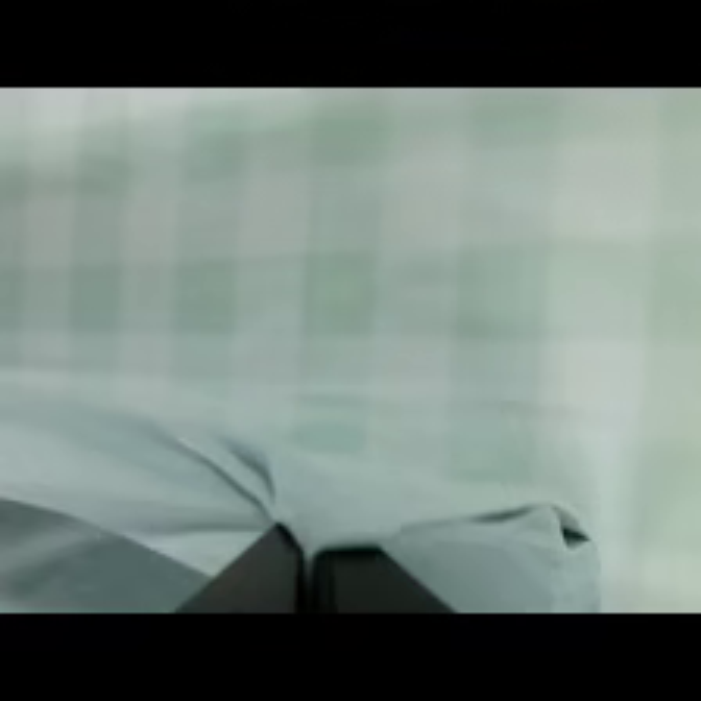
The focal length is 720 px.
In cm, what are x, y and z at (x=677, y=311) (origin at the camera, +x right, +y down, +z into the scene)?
(15.2, -3.2, 29.3)

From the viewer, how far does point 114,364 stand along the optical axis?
420 millimetres

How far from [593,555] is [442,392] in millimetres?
95

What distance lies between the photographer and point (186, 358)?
39.9 centimetres

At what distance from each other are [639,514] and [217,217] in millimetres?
254

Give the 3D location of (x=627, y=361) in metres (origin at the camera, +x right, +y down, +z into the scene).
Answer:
(0.135, -0.012, 0.301)

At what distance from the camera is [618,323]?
0.996 feet

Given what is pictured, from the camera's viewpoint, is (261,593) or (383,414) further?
(383,414)

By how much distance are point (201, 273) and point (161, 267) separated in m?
0.028

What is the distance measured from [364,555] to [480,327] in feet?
0.640

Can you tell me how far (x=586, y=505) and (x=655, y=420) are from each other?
0.045 meters

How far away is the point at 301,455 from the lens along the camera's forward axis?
36.7 centimetres

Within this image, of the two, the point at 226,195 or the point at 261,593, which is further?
the point at 226,195

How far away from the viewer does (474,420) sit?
1.082 feet

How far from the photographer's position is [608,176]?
30.2 centimetres

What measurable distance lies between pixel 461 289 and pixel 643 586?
0.486 ft

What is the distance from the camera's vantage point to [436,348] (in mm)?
338

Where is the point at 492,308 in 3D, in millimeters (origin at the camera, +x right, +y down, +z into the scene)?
(86, -37, 327)

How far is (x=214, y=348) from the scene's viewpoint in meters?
0.391

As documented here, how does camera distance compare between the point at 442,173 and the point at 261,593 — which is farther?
the point at 442,173

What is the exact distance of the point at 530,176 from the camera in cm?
31.6
